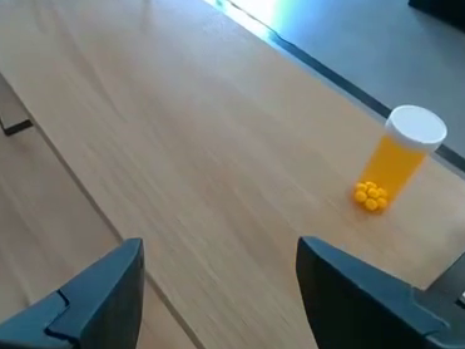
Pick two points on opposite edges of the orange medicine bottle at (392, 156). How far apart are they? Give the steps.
Physical size ≈ 6.2 cm
Edge pixels: (357, 201), (429, 111)
Size in pixels = √((429 − 357)² + (201 − 111)²) = 115 px
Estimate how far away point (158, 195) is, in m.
0.237
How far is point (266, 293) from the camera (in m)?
0.202
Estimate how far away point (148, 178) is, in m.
0.244
